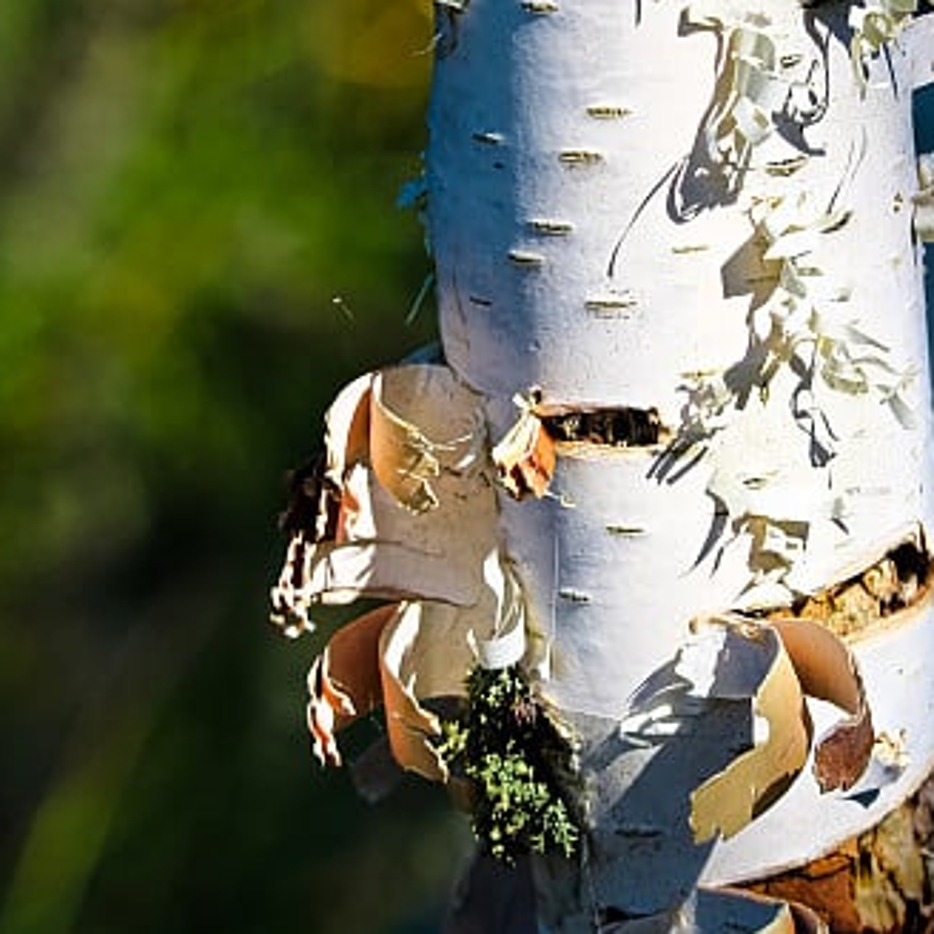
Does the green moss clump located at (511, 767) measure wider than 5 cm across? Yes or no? no
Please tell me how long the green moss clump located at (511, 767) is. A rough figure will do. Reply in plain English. The real-world length of the green moss clump located at (511, 767) comes to approximately 4 cm.
